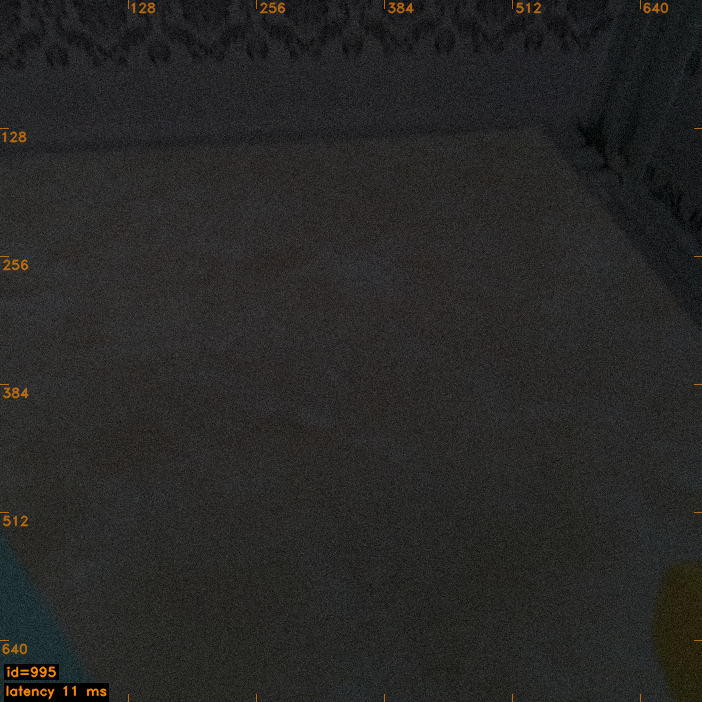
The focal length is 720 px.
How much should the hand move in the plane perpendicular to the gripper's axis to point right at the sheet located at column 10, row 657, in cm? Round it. 8 centimeters to the left, 10 centimeters down
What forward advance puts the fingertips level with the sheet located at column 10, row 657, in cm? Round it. approximately 7 centimeters
